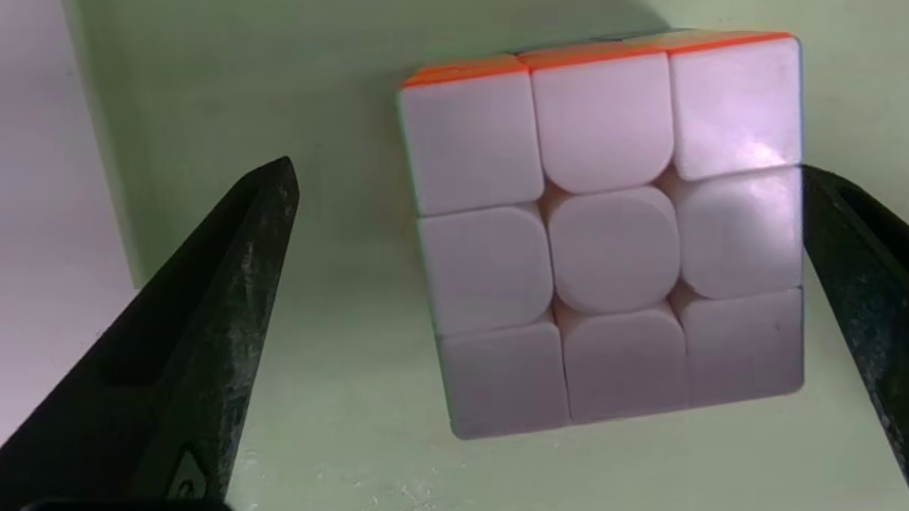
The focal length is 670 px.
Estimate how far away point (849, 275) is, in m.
0.10
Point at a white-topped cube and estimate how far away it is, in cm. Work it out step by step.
Position in the image: (604, 241)
Edge pixels: (552, 260), (679, 242)
Size in pixels = √((679 - 552)² + (260 - 242)²) = 128 px
Real size ≈ 1.9 cm
Depth = focal length × real size / size in pixels = 670 × 1.9 / 128 = 9.9 cm
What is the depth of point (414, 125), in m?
0.09
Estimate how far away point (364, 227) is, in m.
0.15
